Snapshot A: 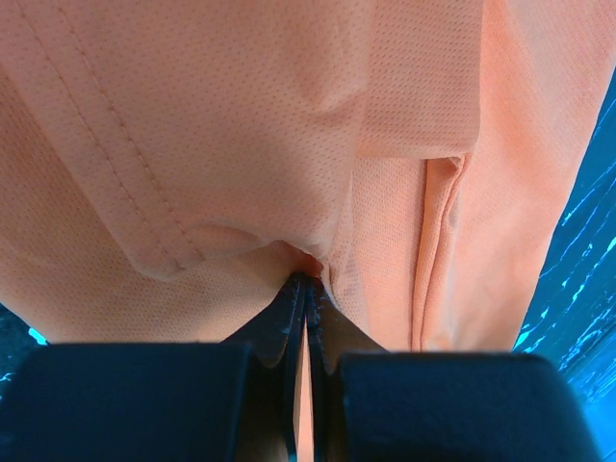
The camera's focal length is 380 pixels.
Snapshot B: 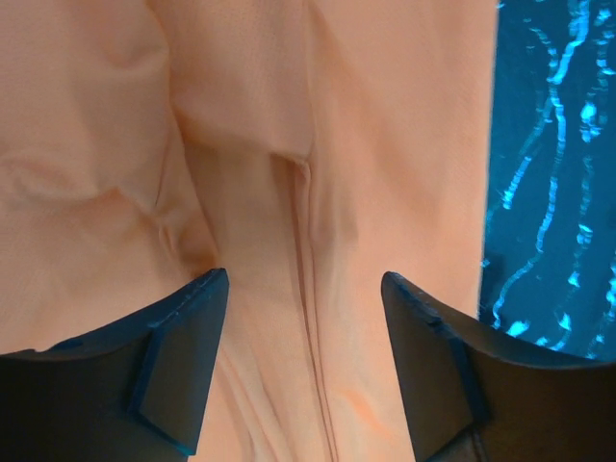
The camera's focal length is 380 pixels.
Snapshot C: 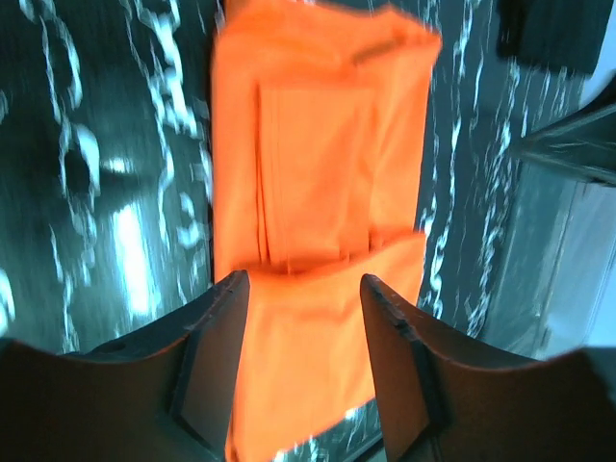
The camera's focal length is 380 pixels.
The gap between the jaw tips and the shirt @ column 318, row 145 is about 0.16 metres.
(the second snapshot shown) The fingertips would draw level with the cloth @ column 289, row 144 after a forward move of 0.03 metres.
